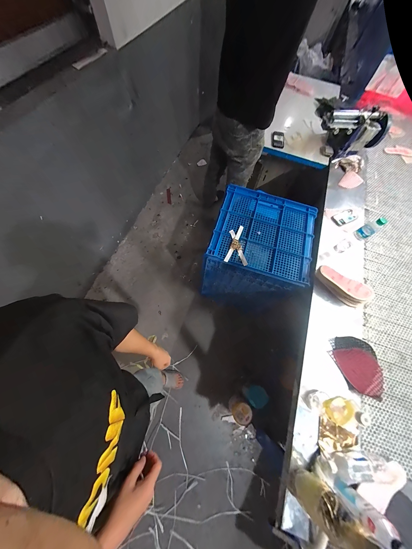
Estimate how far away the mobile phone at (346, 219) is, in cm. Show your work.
Opposite edges: (333, 222), (354, 212)
Actual span across the line of sight ≈ 13.8 cm
Span in the image = sqrt((354 - 333)^2 + (222 - 212)^2) = 23 px
Focal length ≈ 180 px
Distance from the camera = focal length * actual span / span in the image = 180 * 13.8 / 23 = 108.0 cm
